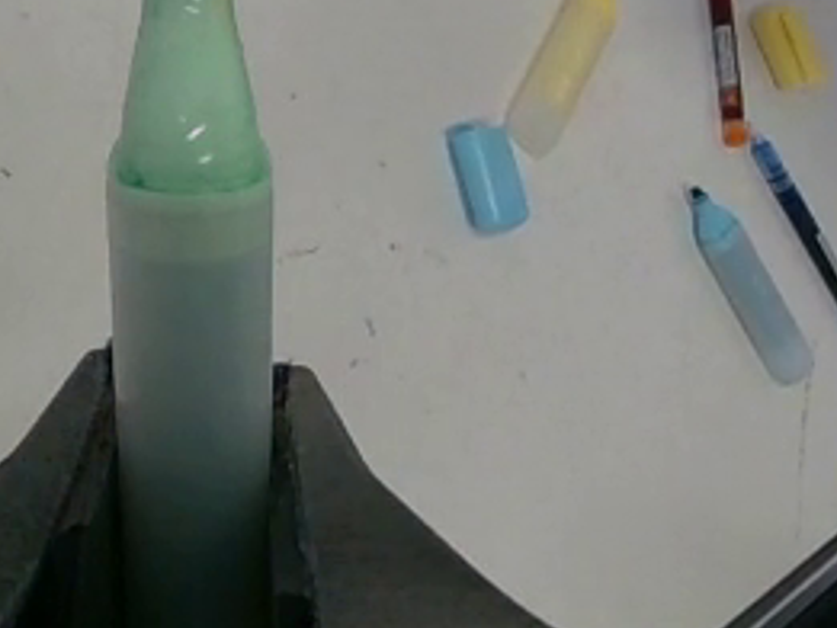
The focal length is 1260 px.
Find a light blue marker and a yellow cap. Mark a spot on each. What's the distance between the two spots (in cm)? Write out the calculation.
Light blue marker: at (723, 238), depth ≈ 56.3 cm
Yellow cap: at (787, 40), depth ≈ 61.4 cm
Difference across the image ≈ 11.0 cm
Depth difference = 61.4 − 56.3 = 5.1 cm
Total distance = √(difference across the image² + depth difference²) = √(11.0² + 5.1²) = 12.1 cm
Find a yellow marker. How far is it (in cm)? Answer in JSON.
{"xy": [585, 14], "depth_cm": 54.7}
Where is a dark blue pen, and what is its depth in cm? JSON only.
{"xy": [777, 181], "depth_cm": 60.3}
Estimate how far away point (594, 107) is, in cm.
54.8
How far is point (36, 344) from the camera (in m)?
0.391
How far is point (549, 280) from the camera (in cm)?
51.4
